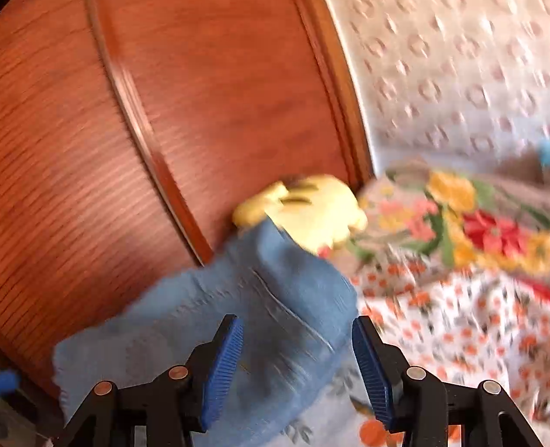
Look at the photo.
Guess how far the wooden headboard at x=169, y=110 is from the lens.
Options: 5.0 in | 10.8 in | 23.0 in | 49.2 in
23.0 in

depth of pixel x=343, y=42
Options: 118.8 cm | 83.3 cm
83.3 cm

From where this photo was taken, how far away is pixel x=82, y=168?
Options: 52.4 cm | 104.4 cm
52.4 cm

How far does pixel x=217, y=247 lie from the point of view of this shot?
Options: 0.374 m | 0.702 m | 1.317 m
0.702 m

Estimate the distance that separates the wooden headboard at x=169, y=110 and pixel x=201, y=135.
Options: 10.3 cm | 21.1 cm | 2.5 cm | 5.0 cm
10.3 cm

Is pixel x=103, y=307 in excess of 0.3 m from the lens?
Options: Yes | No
Yes

